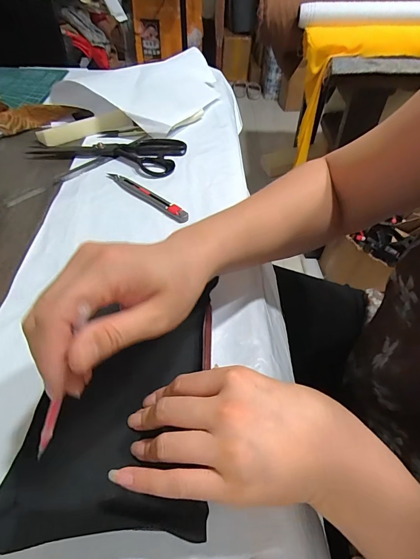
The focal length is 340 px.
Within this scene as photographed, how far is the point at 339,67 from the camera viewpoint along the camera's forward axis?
0.810m

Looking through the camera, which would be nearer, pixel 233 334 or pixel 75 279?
pixel 75 279

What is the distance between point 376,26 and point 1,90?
0.859 m

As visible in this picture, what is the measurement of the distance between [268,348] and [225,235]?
129mm

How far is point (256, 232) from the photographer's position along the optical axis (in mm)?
294

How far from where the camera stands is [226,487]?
0.621 feet

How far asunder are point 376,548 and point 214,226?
237 mm

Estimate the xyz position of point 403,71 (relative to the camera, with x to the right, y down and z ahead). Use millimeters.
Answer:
(455, -488, 800)

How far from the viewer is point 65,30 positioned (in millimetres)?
1252

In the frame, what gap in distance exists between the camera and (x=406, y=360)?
10.21 inches

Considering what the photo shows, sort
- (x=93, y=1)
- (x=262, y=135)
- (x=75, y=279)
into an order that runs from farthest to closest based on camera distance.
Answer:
(x=262, y=135) > (x=93, y=1) > (x=75, y=279)

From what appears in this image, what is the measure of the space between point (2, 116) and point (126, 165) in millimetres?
253

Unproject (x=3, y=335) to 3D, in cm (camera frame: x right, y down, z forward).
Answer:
(-19.5, 5.3, 32.1)

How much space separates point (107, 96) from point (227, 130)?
21.4 cm

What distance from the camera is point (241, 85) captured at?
8.197 ft

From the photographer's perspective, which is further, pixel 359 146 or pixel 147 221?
pixel 147 221

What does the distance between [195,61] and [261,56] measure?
69.97 inches

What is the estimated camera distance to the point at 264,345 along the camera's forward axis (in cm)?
33.4

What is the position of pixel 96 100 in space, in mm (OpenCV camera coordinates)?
(-194, -306, 582)

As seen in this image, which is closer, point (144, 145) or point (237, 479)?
point (237, 479)

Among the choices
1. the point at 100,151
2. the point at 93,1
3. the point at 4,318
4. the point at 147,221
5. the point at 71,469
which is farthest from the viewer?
the point at 93,1

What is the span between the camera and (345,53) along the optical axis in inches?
32.19

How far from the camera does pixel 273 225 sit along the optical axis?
1.002 ft
